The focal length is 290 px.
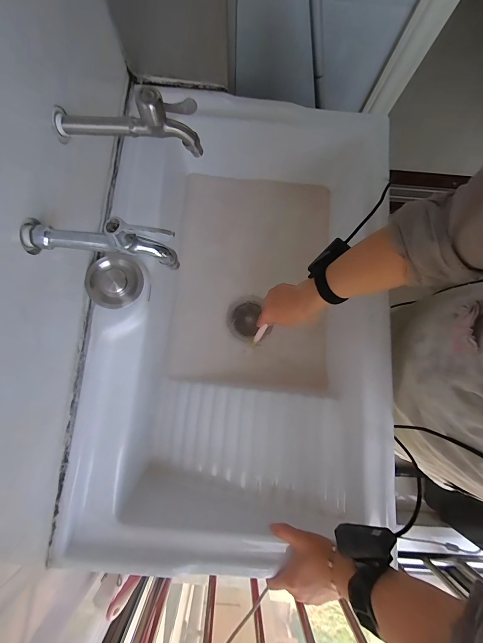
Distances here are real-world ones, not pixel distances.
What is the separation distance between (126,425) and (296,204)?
62.0cm

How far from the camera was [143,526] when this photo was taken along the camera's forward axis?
0.456 m

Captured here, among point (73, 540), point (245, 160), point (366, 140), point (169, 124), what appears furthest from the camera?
point (245, 160)

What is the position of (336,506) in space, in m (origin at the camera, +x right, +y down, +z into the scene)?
(0.162, 0.316, 0.516)

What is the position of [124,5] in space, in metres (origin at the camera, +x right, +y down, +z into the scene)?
(-0.309, -0.832, 0.722)

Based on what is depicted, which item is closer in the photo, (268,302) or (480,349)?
(480,349)

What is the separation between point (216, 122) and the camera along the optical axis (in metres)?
0.573

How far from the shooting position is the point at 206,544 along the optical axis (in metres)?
0.454

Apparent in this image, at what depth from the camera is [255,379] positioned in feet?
2.127

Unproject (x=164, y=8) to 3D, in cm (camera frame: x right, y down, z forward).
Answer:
(-20.6, -83.1, 72.9)

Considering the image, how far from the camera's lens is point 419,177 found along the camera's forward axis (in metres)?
1.479

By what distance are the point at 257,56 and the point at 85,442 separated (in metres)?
0.960

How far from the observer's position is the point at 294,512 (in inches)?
20.63

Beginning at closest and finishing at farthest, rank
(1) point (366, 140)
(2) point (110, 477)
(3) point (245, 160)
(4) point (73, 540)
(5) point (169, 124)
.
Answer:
(5) point (169, 124)
(4) point (73, 540)
(2) point (110, 477)
(1) point (366, 140)
(3) point (245, 160)

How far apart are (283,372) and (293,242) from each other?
1.065 feet

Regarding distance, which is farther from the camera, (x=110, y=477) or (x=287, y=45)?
(x=287, y=45)

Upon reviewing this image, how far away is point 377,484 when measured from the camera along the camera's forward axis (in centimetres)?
49.7

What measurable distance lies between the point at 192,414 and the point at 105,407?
16.8 cm

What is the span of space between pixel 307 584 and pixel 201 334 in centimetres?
44.0

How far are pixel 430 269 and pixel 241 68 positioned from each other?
0.798m

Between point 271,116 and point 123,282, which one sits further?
point 271,116

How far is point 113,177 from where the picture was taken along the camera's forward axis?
0.501m

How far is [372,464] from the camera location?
1.676 feet
